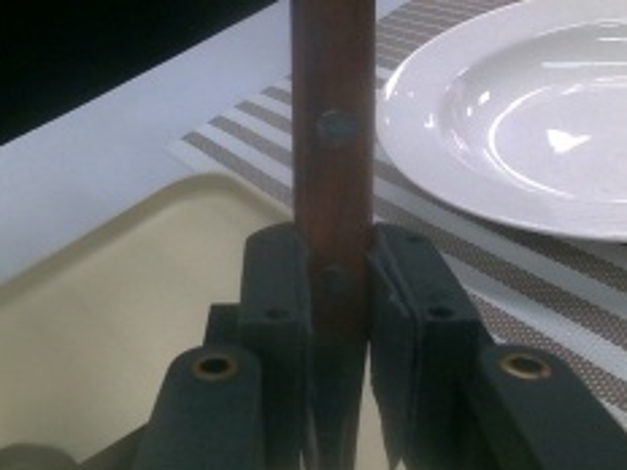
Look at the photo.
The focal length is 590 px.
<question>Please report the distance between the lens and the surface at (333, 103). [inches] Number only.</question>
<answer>3.3</answer>
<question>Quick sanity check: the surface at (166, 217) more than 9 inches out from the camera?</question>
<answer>yes</answer>
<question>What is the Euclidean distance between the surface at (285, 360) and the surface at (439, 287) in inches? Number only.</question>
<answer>0.9</answer>
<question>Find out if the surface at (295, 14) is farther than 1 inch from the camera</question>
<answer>yes</answer>
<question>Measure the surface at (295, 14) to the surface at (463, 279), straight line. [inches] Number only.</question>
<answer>7.0</answer>
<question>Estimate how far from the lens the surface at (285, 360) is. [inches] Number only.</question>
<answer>2.9</answer>
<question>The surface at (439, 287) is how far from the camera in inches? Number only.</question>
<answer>3.2</answer>
